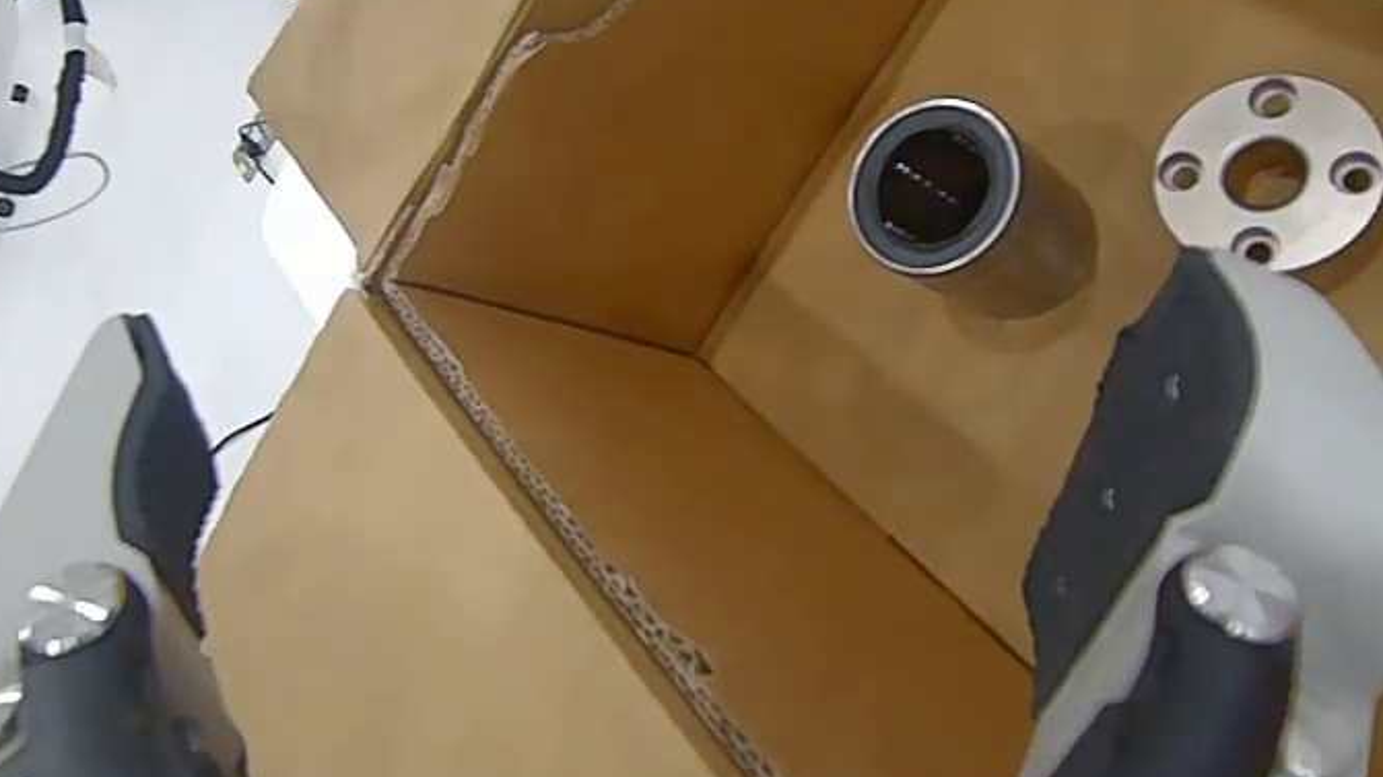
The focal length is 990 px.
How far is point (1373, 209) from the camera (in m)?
0.252
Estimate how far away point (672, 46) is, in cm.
31.3
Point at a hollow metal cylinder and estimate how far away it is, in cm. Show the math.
Pixel: (955, 205)
Opposite edges: (911, 279), (1033, 150)
Size in pixels = √((1033 - 911)² + (279 - 150)²) = 178 px
Real size ≈ 4.8 cm
Distance from the camera = focal length · real size / size in pixels = 990 · 4.8 / 178 = 26.7 cm
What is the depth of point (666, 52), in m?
0.313
